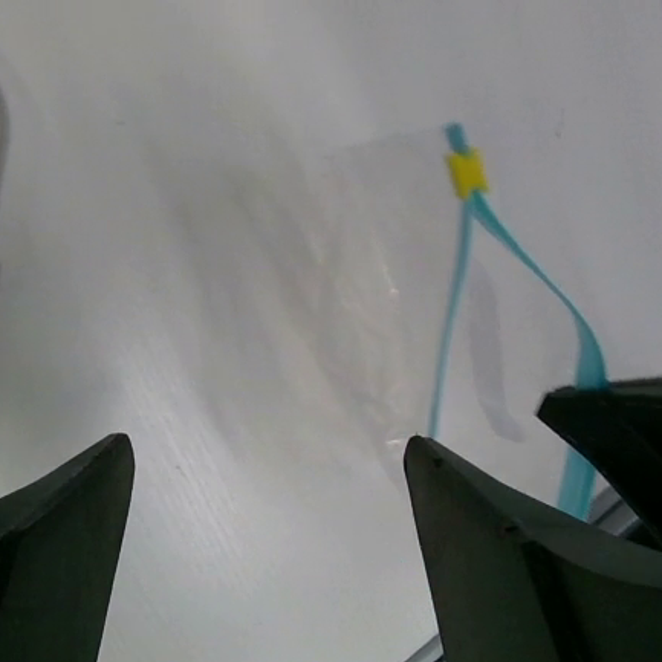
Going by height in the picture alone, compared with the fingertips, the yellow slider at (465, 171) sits higher.
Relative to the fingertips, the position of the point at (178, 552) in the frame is lower.
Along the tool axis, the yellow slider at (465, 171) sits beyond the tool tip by 32 centimeters.
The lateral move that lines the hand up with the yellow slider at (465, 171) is 14 centimeters to the right.
